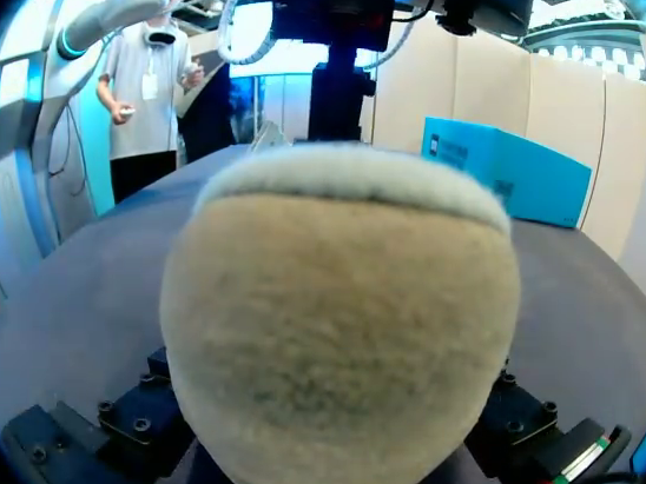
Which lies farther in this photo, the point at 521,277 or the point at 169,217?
the point at 169,217

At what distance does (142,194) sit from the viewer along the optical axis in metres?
0.39

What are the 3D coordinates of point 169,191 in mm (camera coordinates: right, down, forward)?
(-290, -95, 397)

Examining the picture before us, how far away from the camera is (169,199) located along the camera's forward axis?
35.6 centimetres

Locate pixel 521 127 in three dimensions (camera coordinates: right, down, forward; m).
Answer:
(1.806, -1.055, 1.545)

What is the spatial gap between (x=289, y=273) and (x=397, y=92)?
2081mm

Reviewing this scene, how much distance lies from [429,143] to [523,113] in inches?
79.75

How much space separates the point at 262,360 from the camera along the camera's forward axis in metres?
0.04

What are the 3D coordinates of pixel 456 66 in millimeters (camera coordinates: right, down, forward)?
(1074, -1435, 1423)

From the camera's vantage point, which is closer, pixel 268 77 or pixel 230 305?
pixel 230 305

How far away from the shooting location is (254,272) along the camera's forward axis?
3.9cm

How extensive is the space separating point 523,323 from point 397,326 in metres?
0.19

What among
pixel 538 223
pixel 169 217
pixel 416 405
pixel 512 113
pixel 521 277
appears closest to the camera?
pixel 416 405

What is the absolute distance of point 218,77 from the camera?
1452 mm

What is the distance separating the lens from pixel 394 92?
1648 millimetres

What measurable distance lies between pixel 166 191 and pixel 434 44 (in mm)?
2135

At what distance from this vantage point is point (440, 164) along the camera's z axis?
49.6cm

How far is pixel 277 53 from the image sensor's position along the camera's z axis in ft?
4.62

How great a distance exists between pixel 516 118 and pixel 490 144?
7.053 feet

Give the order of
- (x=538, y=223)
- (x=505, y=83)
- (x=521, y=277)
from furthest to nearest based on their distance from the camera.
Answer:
(x=505, y=83) → (x=538, y=223) → (x=521, y=277)

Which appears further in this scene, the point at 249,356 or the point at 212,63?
the point at 212,63

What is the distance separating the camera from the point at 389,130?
1.81 m

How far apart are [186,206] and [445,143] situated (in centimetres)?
51.4
